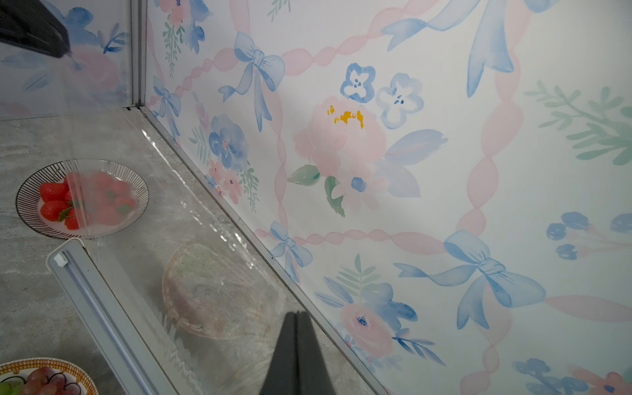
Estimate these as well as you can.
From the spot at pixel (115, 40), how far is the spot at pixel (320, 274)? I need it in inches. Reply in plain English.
Somewhere around 32.8 in.

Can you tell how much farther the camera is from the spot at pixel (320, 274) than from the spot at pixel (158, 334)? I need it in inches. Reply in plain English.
My estimate is 6.6 in.

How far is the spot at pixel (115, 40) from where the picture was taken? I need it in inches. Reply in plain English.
I'd say 24.6 in.

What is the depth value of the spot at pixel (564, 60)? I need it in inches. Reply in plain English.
Close to 10.2 in.

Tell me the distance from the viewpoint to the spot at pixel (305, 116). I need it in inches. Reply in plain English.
The depth is 18.0 in.

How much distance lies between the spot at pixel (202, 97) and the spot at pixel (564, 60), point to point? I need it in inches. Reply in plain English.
They're about 26.7 in apart.

